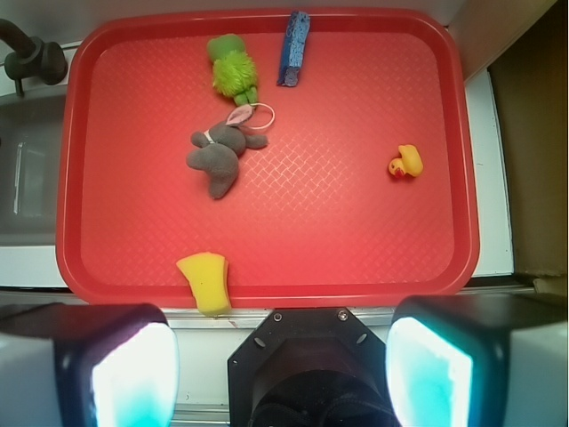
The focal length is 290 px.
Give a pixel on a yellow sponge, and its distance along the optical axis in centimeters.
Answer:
(205,281), 25.4 centimeters

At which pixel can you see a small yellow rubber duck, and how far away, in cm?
[406,162], 27.3 cm

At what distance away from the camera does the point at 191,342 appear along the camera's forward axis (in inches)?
11.37

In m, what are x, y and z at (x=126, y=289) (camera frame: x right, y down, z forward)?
(-0.144, 0.072, 0.288)

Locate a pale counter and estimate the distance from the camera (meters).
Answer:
[493,160], 0.300 meters

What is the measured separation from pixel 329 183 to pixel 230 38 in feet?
0.576

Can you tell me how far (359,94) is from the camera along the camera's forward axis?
11.97 inches

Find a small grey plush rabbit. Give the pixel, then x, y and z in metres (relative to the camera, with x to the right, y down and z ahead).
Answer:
(220, 154), at (-0.044, -0.056, 0.257)

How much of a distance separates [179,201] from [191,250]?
0.052 metres

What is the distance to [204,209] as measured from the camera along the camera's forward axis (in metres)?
0.298

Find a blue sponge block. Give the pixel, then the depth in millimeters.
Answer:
(293, 49), 285 millimeters

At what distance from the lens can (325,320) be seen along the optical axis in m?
0.267

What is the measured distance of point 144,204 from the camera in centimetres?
30.0

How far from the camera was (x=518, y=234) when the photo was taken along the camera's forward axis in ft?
0.940

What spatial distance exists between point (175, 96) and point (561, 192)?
1.259 feet

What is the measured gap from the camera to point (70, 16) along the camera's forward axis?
0.972 feet

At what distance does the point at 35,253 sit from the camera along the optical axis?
0.992 ft

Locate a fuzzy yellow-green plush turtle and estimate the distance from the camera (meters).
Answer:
(233, 70), 0.282 meters

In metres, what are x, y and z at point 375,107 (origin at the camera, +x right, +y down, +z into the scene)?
(0.110, -0.116, 0.302)

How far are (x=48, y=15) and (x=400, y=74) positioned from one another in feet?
1.295
